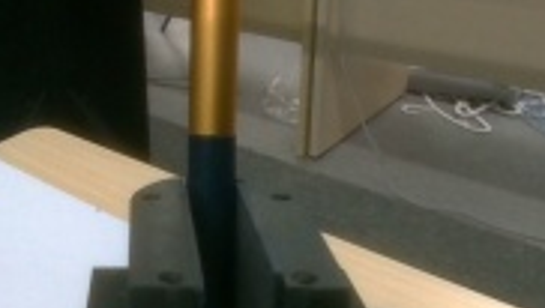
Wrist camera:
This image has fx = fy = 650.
1. What depth would a depth sensor at the camera report for the surface at (336, 67)? Answer in feet.
6 feet
2. I want to know how far the surface at (453, 106) is from the camera. Answer in feet.
7 feet
3. Tell me how far into the scene the surface at (163, 115) sits, measured from the camera. Answer in feet.
7 feet
